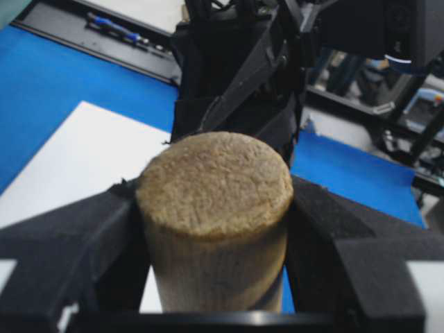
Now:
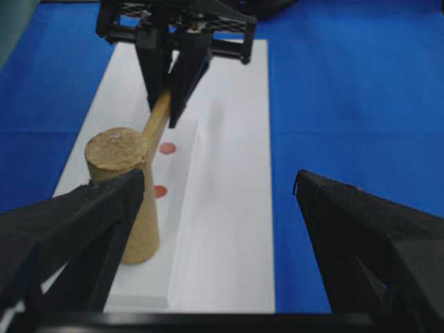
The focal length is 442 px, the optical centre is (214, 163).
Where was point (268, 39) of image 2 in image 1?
hidden
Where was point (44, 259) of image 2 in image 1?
on the gripper
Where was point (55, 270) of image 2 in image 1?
on the gripper
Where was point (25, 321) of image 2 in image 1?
on the gripper
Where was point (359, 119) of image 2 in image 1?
hidden
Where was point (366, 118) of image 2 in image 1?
hidden
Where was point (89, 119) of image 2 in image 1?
[11, 189]
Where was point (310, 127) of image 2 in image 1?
hidden
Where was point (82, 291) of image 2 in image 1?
on the gripper
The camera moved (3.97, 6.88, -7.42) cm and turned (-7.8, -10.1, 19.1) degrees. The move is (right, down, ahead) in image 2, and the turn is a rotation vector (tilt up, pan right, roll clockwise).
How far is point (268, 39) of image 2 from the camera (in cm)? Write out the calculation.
Same point in image 1: hidden, so can't triangulate
Estimated depth ≈ 65.0 cm
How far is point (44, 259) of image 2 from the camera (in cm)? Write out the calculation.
Same point in image 1: it moves with the camera, so can't triangulate
Estimated depth ≈ 9.3 cm
